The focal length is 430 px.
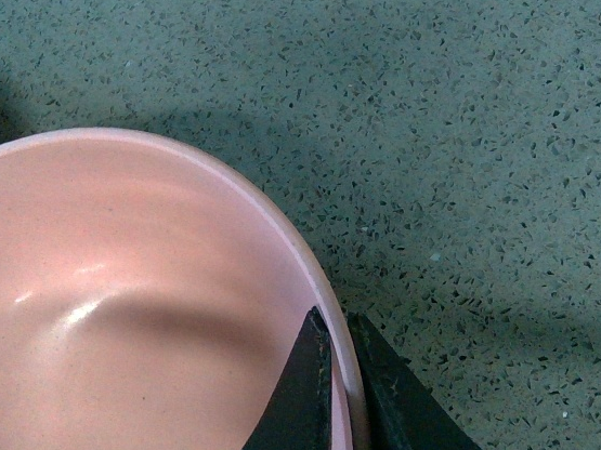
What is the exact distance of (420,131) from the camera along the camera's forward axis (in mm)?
147

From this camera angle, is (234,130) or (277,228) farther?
(234,130)

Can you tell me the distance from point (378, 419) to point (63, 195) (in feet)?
0.319

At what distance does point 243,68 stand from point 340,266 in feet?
0.278

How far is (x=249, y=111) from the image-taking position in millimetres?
159

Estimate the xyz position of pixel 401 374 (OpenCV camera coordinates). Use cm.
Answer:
(1.8, 2.7, 7.7)

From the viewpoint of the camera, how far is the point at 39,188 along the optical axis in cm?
11.0

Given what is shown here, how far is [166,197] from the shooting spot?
113 mm

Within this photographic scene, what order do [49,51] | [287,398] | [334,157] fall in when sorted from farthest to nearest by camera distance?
[49,51], [334,157], [287,398]

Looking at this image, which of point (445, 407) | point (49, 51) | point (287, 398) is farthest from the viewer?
point (49, 51)

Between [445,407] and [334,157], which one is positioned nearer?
[445,407]

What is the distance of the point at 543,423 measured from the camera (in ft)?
0.397

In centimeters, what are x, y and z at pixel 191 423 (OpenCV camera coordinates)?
(-3.2, 5.9, 12.6)

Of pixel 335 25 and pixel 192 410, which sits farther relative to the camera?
pixel 335 25

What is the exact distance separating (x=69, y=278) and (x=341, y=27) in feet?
0.427

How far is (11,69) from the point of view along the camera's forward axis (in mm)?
180

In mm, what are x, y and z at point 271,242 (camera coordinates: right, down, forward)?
(-7, 4, 95)

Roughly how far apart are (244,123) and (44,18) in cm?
10.9

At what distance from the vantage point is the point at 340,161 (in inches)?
5.85

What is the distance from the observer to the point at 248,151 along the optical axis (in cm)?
15.4

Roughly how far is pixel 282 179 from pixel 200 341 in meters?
0.060

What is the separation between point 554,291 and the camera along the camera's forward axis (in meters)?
0.129

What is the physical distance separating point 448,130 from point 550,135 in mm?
31
